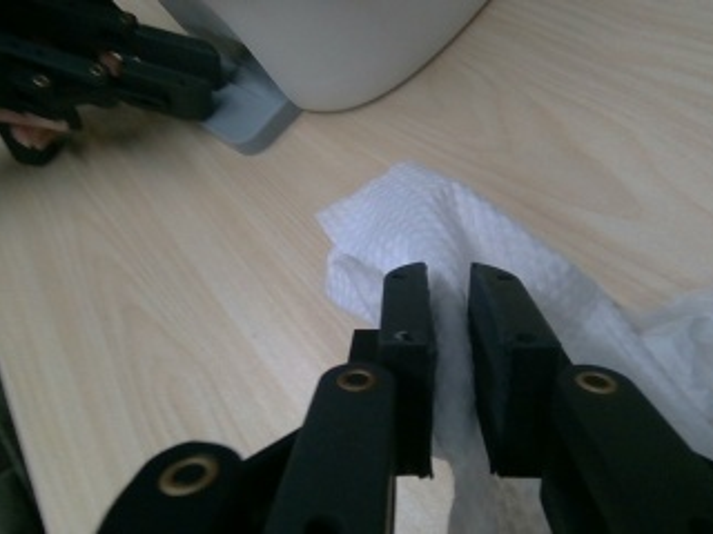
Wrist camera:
Please tell me the depth of pixel <292, 428> as seen from the camera. Roughly is fine. -> Approximately 17 centimeters.
Please tell me the depth of pixel <130, 417> as seen from the camera. Roughly is fine. -> Approximately 21 centimeters.
Please tell me the depth of pixel <564, 417> as seen from the camera. Roughly is fine. -> Approximately 6 centimeters.
Please tell me the depth of pixel <645, 163> as seen from the camera. Roughly is fine. -> Approximately 16 centimeters.
